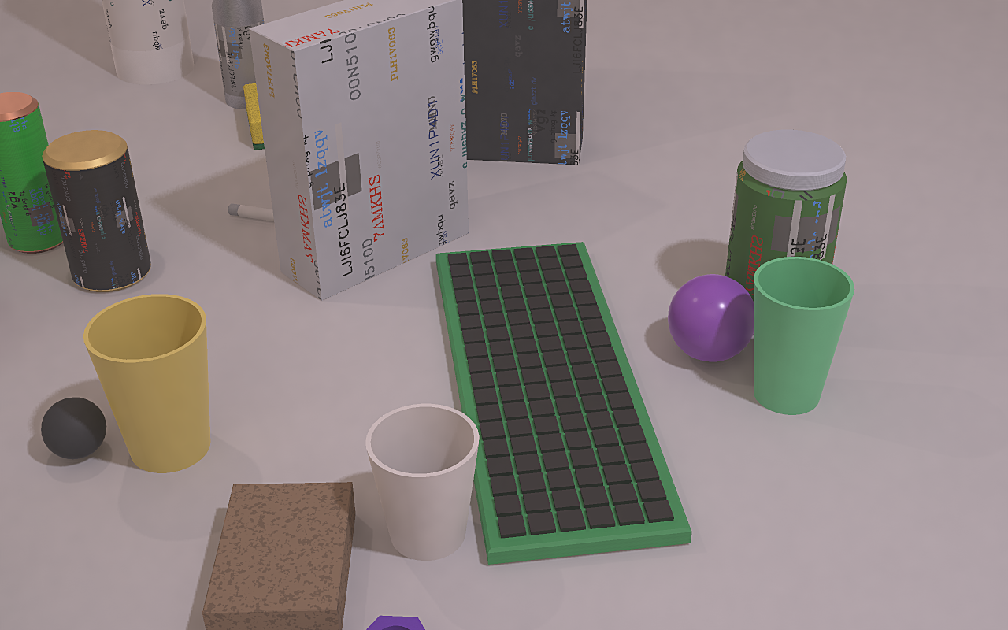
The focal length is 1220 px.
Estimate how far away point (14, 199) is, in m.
1.042
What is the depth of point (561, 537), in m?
0.764
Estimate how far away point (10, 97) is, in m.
1.029
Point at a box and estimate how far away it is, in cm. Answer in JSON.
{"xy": [363, 136], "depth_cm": 96.7}
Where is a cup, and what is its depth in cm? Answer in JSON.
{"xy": [427, 498], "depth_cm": 72.7}
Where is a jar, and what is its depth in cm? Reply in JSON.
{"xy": [785, 201], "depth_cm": 89.2}
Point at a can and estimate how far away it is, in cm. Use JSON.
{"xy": [98, 209], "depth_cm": 97.8}
